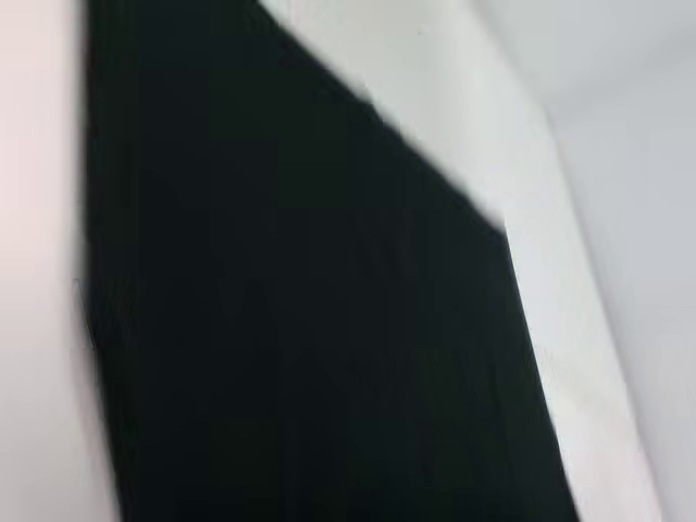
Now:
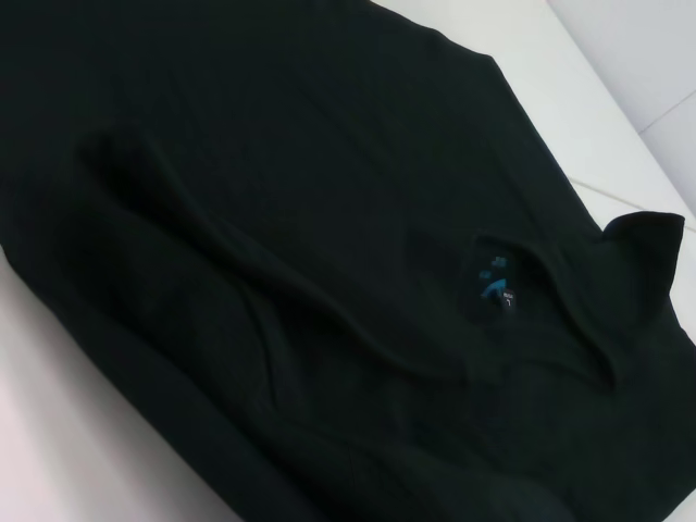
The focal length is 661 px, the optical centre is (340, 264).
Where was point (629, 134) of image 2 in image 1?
[591, 292]
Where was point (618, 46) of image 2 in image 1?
[605, 211]
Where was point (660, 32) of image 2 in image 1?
[644, 212]
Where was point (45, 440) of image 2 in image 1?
[75, 457]
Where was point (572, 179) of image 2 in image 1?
[529, 325]
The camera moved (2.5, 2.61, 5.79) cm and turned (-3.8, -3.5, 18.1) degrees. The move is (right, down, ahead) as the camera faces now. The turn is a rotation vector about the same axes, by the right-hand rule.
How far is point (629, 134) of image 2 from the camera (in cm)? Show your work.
Match in image 1: (591, 292)
Lens distortion: small
Without the rotation = (591, 292) rotated by (3.8, 3.5, -18.1) degrees = (628, 161)
Disparity in y = 161 - 134 = 27 px
Pixels from centre = 161 - 264 = -103 px
Depth = (focal length * move down - pixels from centre * move ahead) / disparity = (661 * 2.61 - (-103) * 5.79) / 27 = (1725.21 - (-596.37)) / 27 = 2321.58 / 27 = 86.0 cm
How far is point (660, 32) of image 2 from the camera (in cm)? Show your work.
Match in image 1: (644, 212)
Lens distortion: small
Without the rotation = (644, 212) rotated by (3.8, 3.5, -18.1) degrees = (658, 63)
Disparity in y = 63 - 32 = 31 px
Pixels from centre = 63 - 264 = -201 px
Depth = (focal length * move down - pixels from centre * move ahead) / disparity = (661 * 2.61 - (-201) * 5.79) / 31 = (1725.21 - (-1163.79)) / 31 = 2889 / 31 = 93.2 cm
